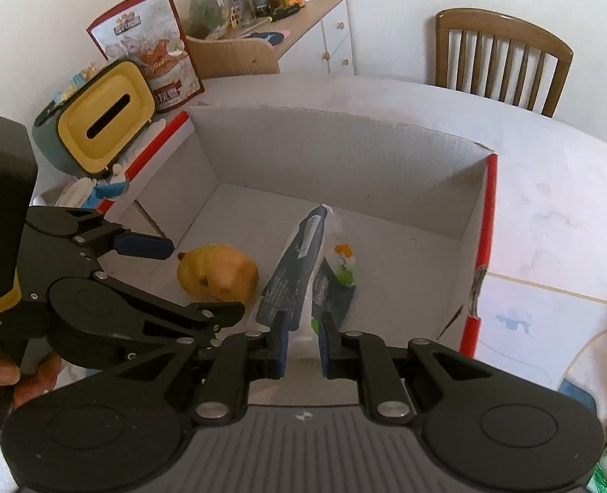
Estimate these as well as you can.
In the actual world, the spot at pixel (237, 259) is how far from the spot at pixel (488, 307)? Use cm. 21.3
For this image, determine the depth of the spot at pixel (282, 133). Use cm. 25.2
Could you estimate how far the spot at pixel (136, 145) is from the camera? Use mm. 441
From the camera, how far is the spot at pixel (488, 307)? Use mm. 226
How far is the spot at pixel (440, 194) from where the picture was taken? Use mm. 227
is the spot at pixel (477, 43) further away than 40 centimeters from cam yes
